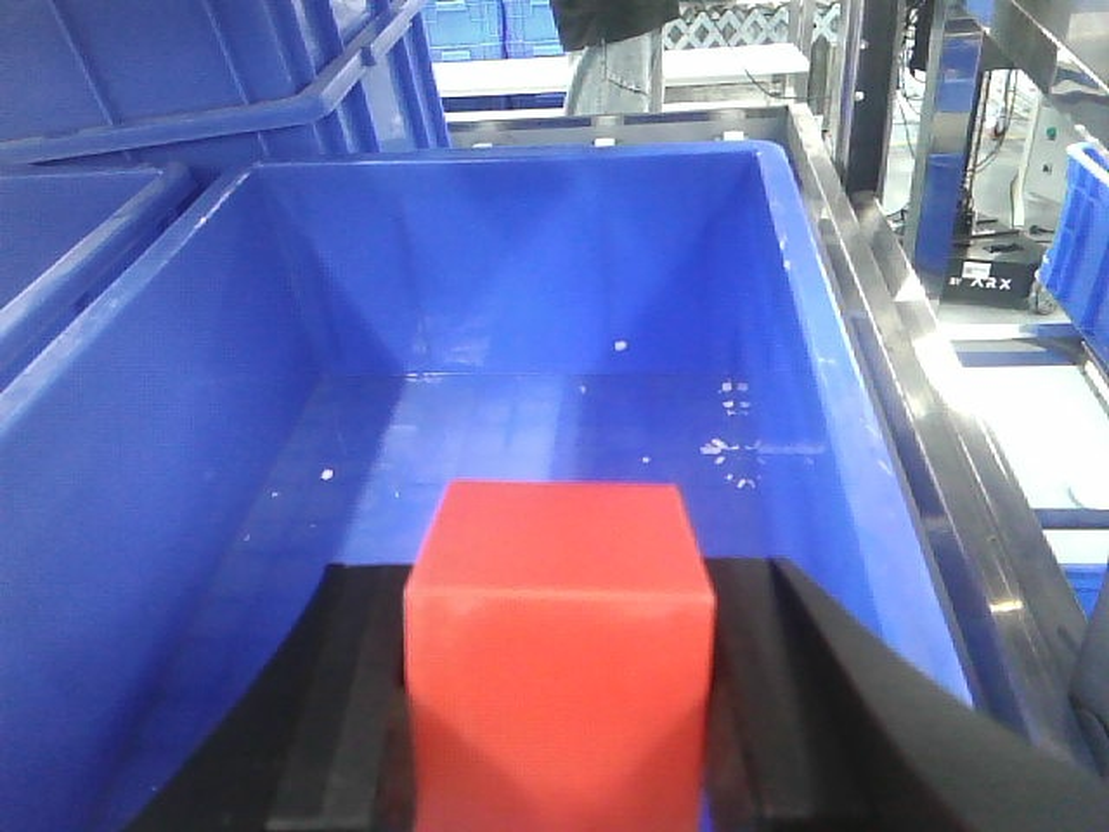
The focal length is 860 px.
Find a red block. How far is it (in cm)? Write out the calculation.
Location: (555, 643)
Endpoints: (404, 656), (713, 656)
Size in pixels = 713 - 404 = 309 px
Actual size ≈ 3.4 cm
Depth = focal length × actual size / size in pixels = 860 × 3.4 / 309 = 9.5 cm
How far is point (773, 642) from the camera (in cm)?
9.5
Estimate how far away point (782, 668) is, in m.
0.091
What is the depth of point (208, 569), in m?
0.484
